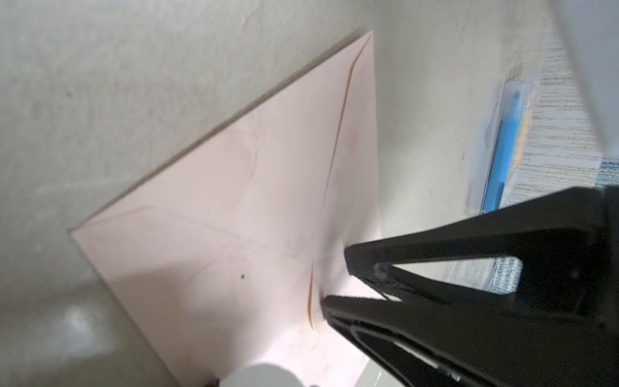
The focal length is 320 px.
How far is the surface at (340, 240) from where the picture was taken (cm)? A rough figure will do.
14cm
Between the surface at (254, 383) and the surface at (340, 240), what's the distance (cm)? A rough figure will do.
8cm
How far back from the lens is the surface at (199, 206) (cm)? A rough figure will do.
8cm
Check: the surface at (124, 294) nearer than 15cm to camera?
yes
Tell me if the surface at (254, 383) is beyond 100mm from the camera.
no
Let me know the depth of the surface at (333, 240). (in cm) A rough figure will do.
13cm
